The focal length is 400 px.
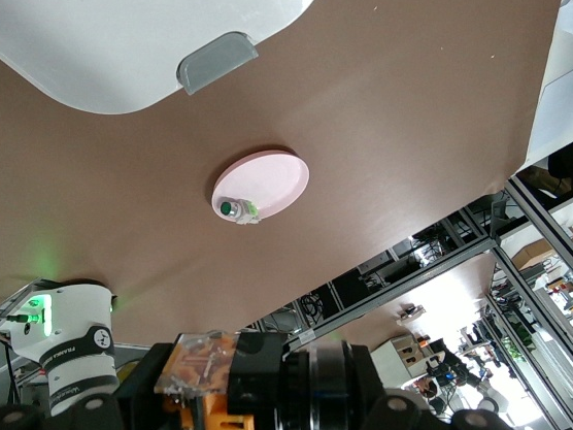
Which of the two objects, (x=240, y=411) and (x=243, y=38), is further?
(x=243, y=38)

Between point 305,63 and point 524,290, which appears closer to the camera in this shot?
point 305,63

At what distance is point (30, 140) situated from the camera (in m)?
0.476

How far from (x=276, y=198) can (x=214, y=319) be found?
0.575 meters

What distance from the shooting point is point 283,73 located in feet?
1.777

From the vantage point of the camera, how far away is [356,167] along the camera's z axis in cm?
80.0

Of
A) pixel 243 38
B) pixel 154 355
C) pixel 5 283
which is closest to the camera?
pixel 154 355

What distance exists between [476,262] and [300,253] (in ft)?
3.988

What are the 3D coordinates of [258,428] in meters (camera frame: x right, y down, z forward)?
(-0.009, 0.067, 0.123)

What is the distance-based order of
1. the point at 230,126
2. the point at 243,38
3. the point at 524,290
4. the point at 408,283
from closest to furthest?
the point at 243,38 → the point at 230,126 → the point at 524,290 → the point at 408,283

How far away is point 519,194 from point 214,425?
1198 mm

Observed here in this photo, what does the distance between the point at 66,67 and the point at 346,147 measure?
1.745ft

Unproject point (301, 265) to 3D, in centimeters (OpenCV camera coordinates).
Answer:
(4.1, 14.0, 110.3)

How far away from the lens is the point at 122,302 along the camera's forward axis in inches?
34.77

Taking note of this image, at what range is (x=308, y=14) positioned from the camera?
48.4 cm

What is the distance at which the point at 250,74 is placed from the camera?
1.707 feet

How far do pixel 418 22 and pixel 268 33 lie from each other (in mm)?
343

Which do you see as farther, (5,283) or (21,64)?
(5,283)

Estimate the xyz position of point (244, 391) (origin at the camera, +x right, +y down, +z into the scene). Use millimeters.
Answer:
(-13, 55, 123)

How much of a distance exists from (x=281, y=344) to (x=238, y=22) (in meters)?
0.241

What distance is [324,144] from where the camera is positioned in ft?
2.297

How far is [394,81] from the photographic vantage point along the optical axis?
638mm

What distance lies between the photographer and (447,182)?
1021mm
